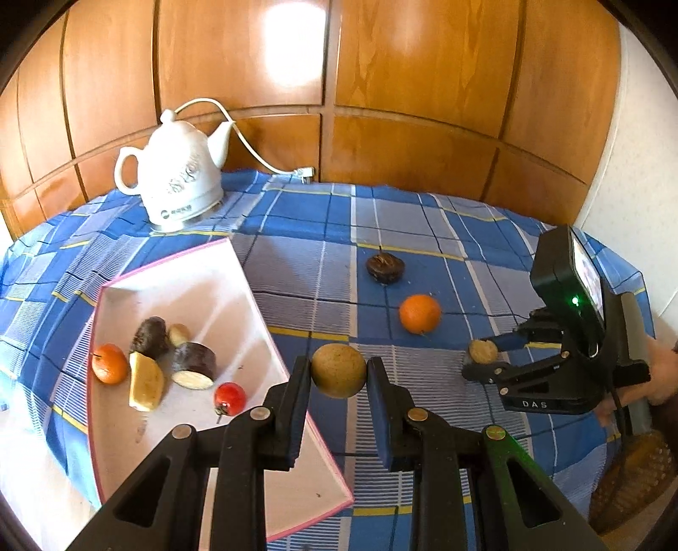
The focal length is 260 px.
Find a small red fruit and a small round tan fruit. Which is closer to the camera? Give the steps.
Small red fruit: pixel (229, 395), depth ≈ 17.1 cm
Small round tan fruit: pixel (337, 366), depth ≈ 11.1 cm
Depths: 11.1 < 17.1
Closer to the camera: small round tan fruit
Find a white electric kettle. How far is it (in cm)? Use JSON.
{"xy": [180, 163], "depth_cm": 30.4}
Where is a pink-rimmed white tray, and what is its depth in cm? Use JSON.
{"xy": [198, 288], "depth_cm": 27.2}
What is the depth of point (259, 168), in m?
0.51
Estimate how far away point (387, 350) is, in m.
0.24
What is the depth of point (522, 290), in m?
0.32
